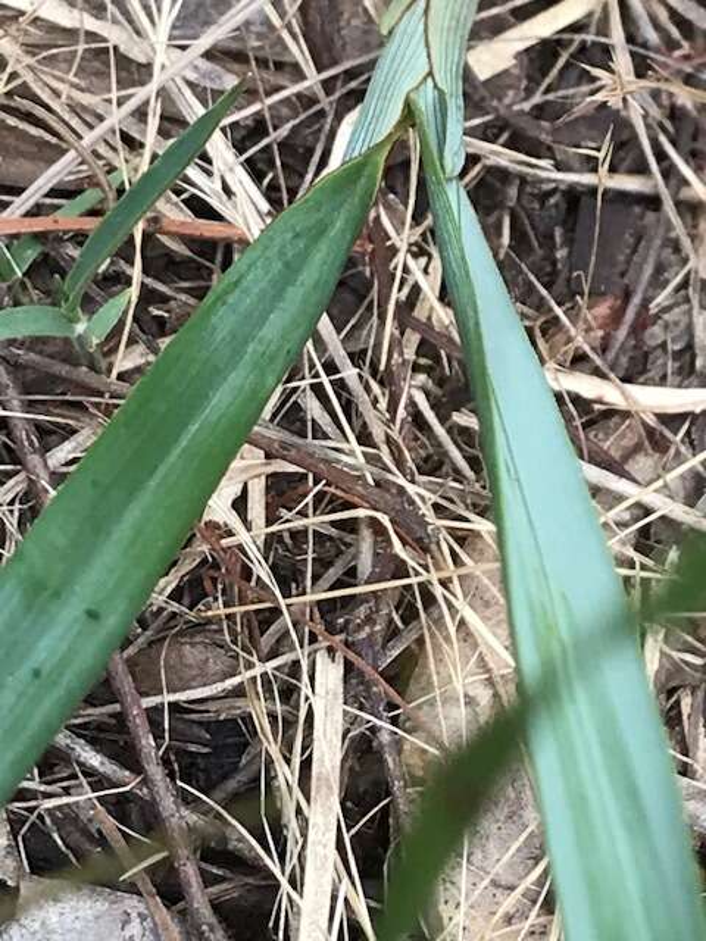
1. Tell me the distance from the viewpoint to the brown twig at (372, 696). (in centimeters) Use a full sentence.
From the viewpoint of this photo, the brown twig at (372, 696) is 39.6 centimetres away.
2. Roughly how far is the brown twig at (372, 696) from the small stick at (349, 485) in the actual scene, in centimeters? Use a full sentence.
The small stick at (349, 485) lies at a distance from the brown twig at (372, 696) of about 4.6 centimetres.
3. the depth at pixel (128, 788), in centimeters? Use a full sentence.
The depth of pixel (128, 788) is 38.2 centimetres.
4. What is the distance between the green leaf blade at (143, 197) and pixel (128, 788), measured point to point, in centimeters? Use a full sentence.
Taking depth into account, the green leaf blade at (143, 197) and pixel (128, 788) are 12.2 centimetres apart.
5. What's the distance between pixel (702, 200) and pixel (547, 41), in centimeters? Use a full sentence.
distance from pixel (702, 200) to pixel (547, 41) is roughly 5.7 centimetres
6. What depth does the camera see the green leaf blade at (143, 197) at, in centimeters? Use a full sentence.
Looking through the camera, the green leaf blade at (143, 197) is about 35.7 centimetres away.
7. I'd like the distance from the camera to the small stick at (349, 485). (in centimeters) Use a full sentence.
The depth of the small stick at (349, 485) is 40.2 centimetres.
